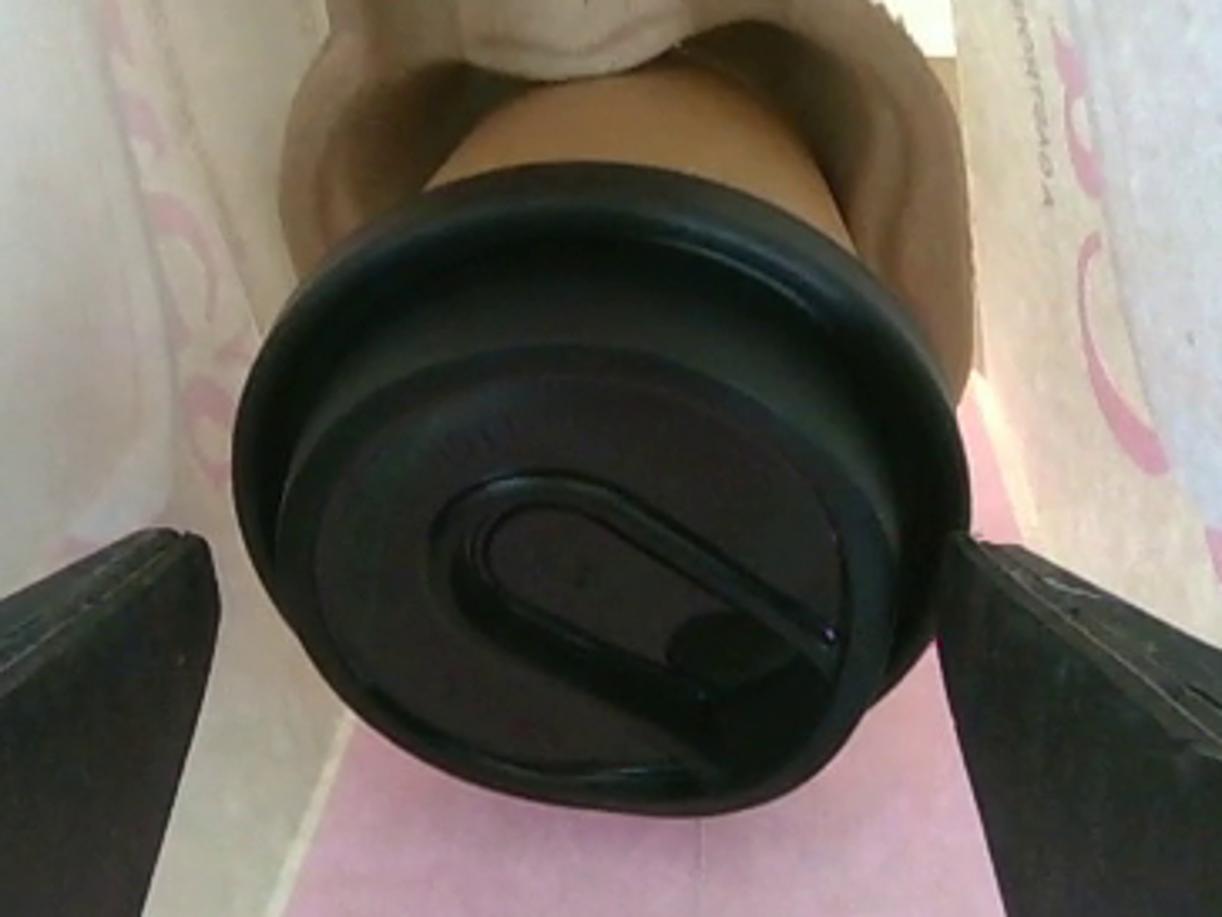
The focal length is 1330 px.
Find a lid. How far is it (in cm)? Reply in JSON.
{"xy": [605, 475], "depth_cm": 12.2}
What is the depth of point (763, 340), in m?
0.122
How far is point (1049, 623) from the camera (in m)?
0.110
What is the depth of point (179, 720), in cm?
13.4
